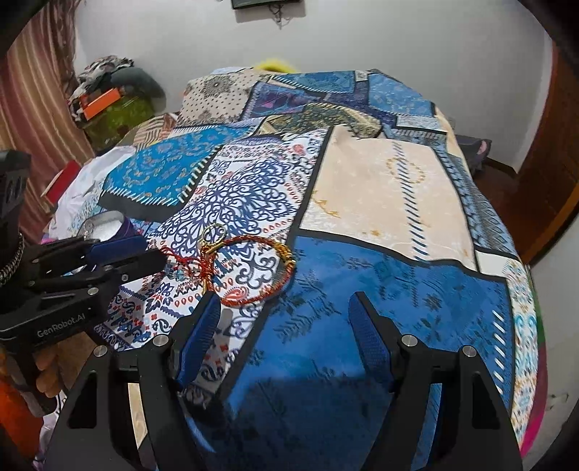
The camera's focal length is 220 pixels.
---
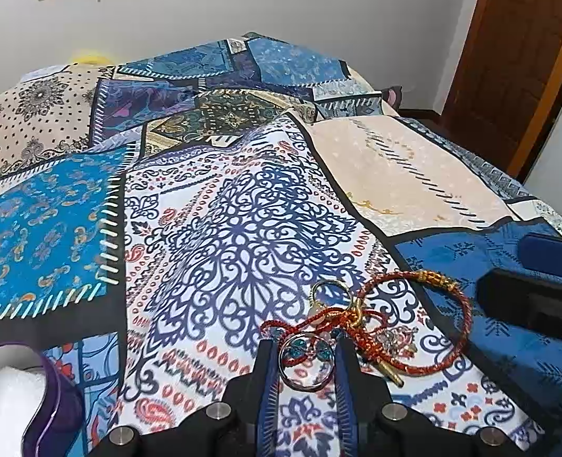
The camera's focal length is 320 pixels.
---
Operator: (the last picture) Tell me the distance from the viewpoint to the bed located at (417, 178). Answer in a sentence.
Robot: It's roughly 27.4 cm from the lens.
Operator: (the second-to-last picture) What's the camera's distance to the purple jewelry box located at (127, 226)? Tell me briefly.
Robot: Around 21.1 cm.
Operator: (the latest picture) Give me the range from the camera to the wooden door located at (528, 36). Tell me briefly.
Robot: Roughly 113.5 cm from the viewpoint.
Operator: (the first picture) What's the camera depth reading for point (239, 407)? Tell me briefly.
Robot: Estimated at 7.7 cm.
